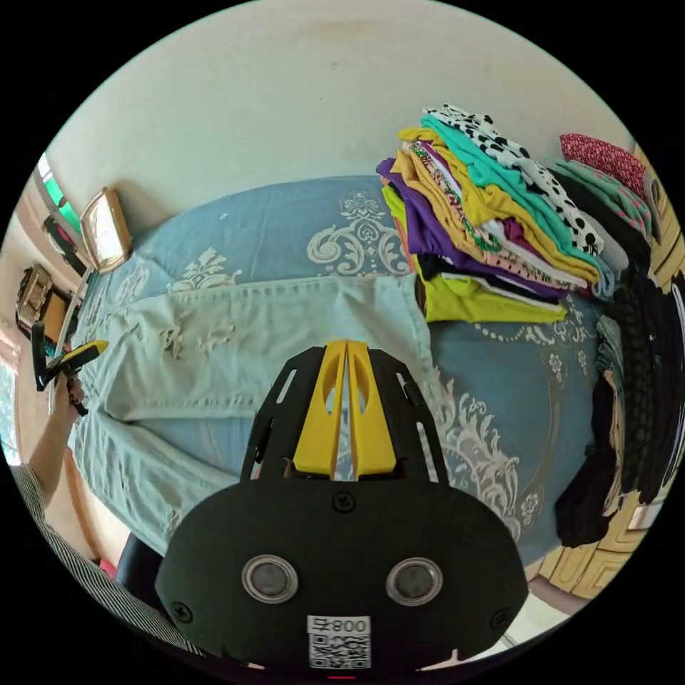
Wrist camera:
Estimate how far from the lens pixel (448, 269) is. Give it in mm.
Roughly 238 mm from the viewpoint.
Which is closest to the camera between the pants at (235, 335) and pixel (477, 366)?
That would be pixel (477, 366).
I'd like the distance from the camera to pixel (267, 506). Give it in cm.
The depth is 4.1 cm.
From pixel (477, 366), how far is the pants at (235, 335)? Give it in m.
approx 0.406 m
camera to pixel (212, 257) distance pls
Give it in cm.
About 39.8 cm.
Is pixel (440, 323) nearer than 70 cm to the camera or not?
yep
